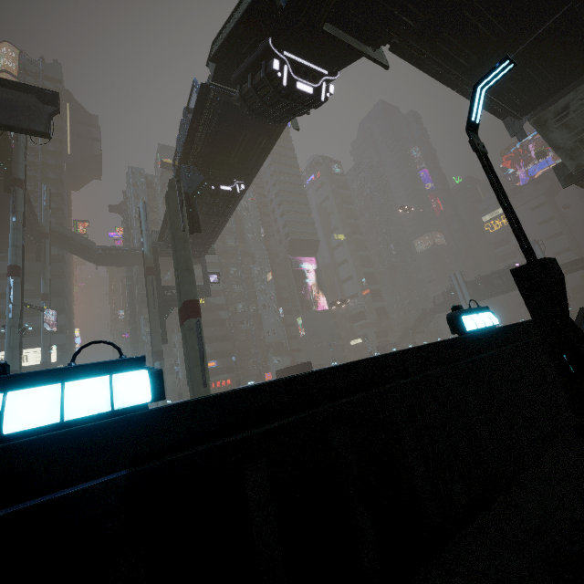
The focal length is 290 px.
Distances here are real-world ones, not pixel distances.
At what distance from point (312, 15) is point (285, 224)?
2494 inches

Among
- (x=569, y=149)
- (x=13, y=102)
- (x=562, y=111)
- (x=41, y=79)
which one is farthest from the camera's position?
(x=41, y=79)

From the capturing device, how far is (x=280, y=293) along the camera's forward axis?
71125mm

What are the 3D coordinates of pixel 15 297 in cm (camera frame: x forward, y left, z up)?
(2458, 2323, -42)

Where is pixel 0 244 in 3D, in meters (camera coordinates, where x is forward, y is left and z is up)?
(42.50, 42.43, 6.97)

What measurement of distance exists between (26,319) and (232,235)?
1552 inches

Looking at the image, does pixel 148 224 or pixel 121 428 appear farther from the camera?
pixel 148 224

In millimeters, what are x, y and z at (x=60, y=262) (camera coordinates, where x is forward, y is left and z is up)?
(49281, 39040, 5005)

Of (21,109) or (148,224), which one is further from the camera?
(148,224)

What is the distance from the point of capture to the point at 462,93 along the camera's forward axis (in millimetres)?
16547

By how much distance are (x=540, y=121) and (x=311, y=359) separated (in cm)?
5448

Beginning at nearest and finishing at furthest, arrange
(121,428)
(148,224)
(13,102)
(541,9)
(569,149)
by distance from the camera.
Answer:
(121,428)
(541,9)
(13,102)
(569,149)
(148,224)

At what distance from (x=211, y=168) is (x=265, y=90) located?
8931mm

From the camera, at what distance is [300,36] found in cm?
1191

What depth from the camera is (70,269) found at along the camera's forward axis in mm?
57938

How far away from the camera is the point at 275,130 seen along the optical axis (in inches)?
743

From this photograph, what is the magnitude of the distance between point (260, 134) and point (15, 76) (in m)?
63.5

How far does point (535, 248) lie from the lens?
170ft

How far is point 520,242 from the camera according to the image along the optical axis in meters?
5.50

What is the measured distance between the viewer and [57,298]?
46.2m

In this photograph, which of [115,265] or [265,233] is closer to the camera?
[115,265]

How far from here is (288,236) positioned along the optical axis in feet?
236

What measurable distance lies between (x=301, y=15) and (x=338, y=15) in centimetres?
178
